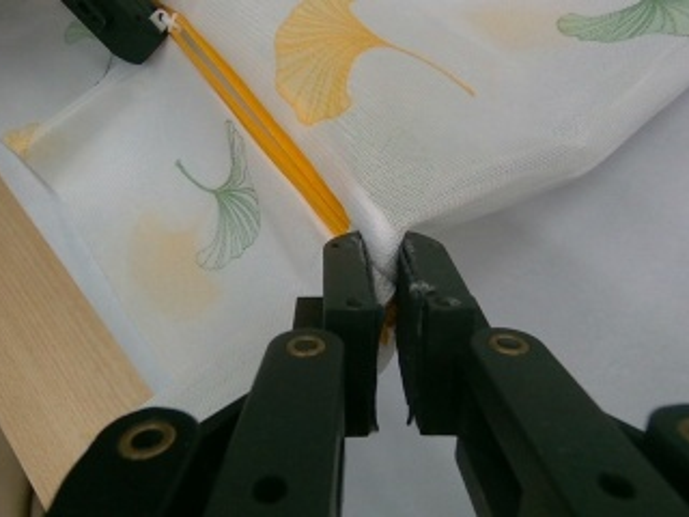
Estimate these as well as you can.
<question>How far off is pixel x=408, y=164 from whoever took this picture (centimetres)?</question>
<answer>Depth: 13.5 centimetres.</answer>
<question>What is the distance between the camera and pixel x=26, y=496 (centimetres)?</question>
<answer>Estimated at 19.7 centimetres.</answer>
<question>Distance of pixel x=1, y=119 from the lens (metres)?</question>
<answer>0.236 metres, roughly.</answer>
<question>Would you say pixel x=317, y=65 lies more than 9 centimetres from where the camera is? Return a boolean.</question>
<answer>True</answer>
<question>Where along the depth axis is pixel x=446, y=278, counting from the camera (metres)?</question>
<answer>Somewhere near 0.085 metres.</answer>
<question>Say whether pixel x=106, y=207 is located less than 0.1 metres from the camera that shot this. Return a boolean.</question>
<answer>False</answer>
